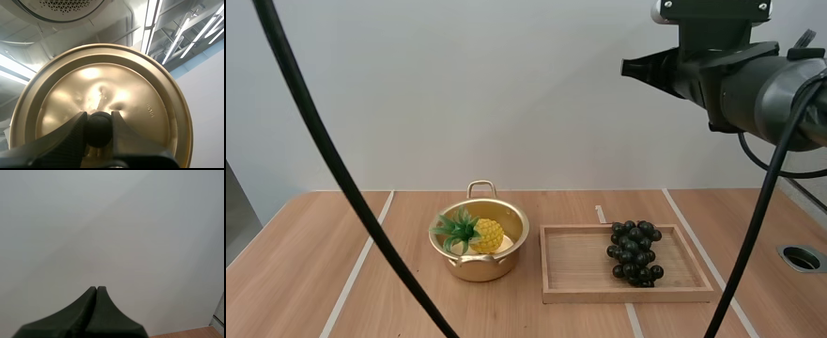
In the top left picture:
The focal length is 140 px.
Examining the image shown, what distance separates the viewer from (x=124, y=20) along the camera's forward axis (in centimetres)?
180.6

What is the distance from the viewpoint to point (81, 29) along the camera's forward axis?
1696mm

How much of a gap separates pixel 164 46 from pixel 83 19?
12.114 ft

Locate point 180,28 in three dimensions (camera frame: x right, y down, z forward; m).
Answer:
(1.539, -1.298, 3.154)

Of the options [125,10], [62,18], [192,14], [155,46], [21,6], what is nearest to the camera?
[21,6]

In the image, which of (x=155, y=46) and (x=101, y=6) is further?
(x=155, y=46)

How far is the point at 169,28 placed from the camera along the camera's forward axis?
361.3cm

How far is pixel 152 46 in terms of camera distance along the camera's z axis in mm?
4023

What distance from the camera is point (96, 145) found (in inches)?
4.54

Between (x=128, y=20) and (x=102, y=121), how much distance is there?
1.948 metres

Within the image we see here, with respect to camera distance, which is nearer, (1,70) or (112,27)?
(1,70)

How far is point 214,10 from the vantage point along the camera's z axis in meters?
3.096

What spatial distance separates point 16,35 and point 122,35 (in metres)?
1.456

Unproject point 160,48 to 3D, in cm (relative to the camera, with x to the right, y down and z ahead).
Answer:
(149.6, -113.0, 435.8)

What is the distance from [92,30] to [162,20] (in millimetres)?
1277

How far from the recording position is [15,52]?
1763 mm

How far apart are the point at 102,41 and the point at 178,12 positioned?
4.858 feet

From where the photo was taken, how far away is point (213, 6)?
291.0cm

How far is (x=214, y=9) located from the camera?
3023mm

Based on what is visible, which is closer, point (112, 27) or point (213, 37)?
point (112, 27)

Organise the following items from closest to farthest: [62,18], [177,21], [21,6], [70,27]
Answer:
[21,6] < [62,18] < [70,27] < [177,21]

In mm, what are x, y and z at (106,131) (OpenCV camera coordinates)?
(-7, 41, 117)

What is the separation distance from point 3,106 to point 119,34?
232.1 centimetres
